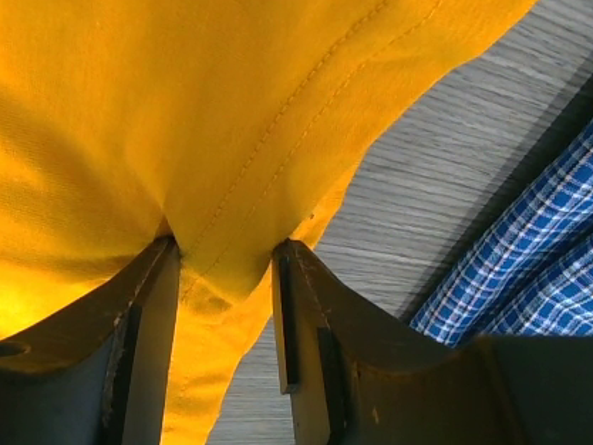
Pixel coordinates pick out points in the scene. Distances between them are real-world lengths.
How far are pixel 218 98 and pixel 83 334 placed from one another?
0.06 meters

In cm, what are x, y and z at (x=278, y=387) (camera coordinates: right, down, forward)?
(-0.8, 6.4, 22.4)

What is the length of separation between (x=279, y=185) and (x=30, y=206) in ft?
0.19

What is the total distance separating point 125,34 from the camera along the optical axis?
104mm

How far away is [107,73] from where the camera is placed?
10.8 centimetres

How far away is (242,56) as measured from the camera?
0.11m

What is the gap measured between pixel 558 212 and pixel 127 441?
130 millimetres

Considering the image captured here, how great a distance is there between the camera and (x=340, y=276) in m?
0.18

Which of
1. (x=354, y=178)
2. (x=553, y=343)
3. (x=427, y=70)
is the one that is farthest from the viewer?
(x=354, y=178)

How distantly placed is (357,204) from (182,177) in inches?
2.22

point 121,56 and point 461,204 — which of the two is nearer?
point 121,56

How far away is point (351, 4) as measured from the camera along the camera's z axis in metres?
0.11

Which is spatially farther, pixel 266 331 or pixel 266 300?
pixel 266 331

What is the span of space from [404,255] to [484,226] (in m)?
0.03

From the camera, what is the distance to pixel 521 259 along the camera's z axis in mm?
174

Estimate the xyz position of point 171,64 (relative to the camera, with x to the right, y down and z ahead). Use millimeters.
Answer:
(-26, -33, 111)

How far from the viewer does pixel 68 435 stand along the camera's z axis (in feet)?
0.18

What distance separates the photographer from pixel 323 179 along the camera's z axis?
13.8cm

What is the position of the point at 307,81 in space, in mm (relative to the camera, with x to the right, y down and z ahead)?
(2, -31, 121)

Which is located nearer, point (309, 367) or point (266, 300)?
point (309, 367)

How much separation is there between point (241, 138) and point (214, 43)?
24 mm

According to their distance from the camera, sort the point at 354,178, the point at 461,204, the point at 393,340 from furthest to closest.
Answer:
the point at 461,204
the point at 354,178
the point at 393,340

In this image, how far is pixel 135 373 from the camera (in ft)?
0.28
